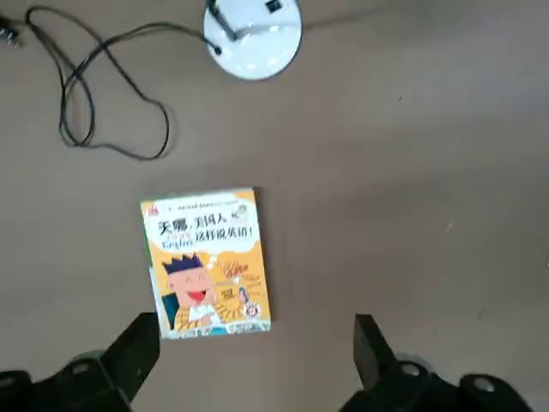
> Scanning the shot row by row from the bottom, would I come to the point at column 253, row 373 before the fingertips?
Yes
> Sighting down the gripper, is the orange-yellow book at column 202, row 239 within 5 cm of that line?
No
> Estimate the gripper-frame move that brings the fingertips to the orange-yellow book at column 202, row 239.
Left: 11.3 cm; down: 4.1 cm; forward: 36.3 cm
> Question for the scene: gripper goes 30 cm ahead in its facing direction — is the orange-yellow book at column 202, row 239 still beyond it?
Yes
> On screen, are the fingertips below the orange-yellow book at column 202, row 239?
Yes
